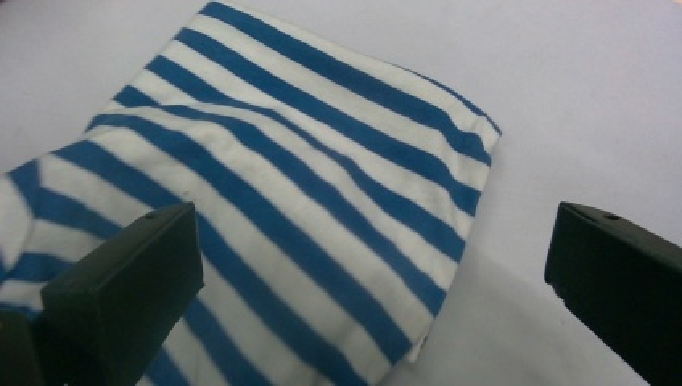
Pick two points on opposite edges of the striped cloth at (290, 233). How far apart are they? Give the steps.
True size: about 13.0 cm
Edge pixels: (67, 145), (444, 294)
Size in the image = sqrt((444 - 67)^2 + (294 - 145)^2) = 405 px
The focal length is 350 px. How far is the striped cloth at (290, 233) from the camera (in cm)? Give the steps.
Depth = focal length * true size / size in the image = 350 * 13.0 / 405 = 11.2 cm
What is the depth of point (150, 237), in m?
0.069
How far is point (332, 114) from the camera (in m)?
0.142
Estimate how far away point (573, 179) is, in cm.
13.5
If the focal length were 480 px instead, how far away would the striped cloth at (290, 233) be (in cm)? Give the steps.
Depth = focal length * true size / size in the image = 480 * 13.0 / 405 = 15.4 cm
